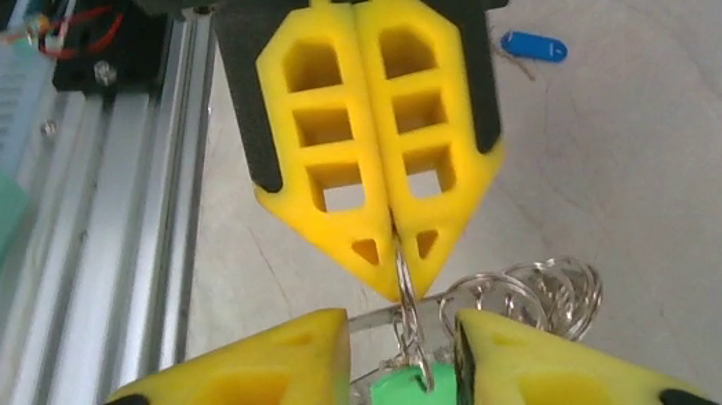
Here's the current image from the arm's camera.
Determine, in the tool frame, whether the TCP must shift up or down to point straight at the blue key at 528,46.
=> down
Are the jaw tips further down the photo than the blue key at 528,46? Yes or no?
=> yes
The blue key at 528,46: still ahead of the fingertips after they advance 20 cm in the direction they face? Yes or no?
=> yes
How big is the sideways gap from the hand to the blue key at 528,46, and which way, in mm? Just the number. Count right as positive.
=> 94
